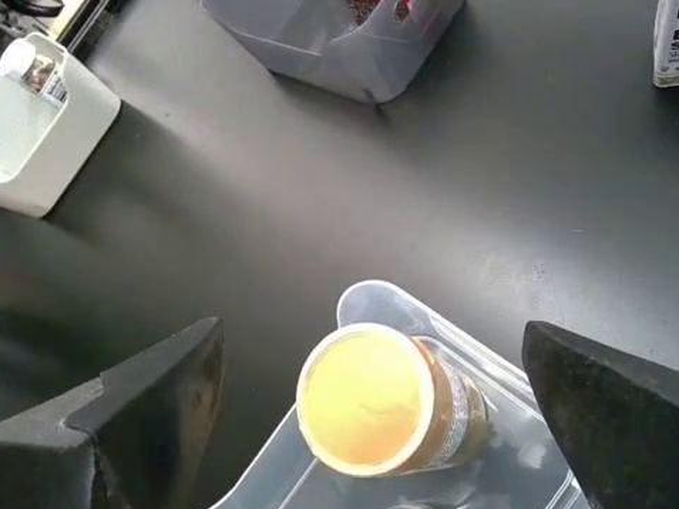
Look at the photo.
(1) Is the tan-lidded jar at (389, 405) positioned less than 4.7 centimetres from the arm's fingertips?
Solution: no
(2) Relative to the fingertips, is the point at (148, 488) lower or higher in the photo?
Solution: lower
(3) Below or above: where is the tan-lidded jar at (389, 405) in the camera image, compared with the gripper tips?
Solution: below
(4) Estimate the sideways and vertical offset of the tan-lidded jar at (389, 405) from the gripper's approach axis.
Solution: right by 1.0 centimetres and down by 5.1 centimetres
